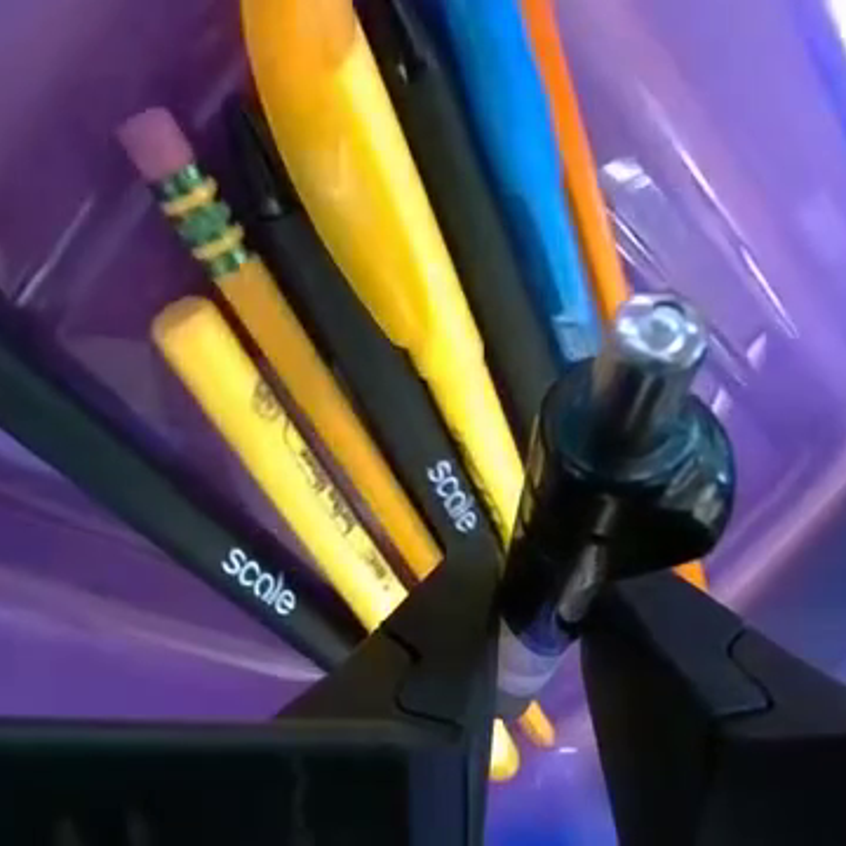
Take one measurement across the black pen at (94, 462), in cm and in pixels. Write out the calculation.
Real size ≈ 1.0 cm
Edges: (78, 484), (120, 428)
Size in pixels = sqrt((120 - 78)^2 + (484 - 428)^2) = 70 px
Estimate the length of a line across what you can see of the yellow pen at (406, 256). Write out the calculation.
Real size ≈ 1.4 cm
Edges: (350, 279), (442, 243)
Size in pixels = sqrt((442 - 350)^2 + (279 - 243)^2) = 99 px
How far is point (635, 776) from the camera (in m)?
0.073
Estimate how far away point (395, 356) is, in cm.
11.5
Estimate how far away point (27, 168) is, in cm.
9.4
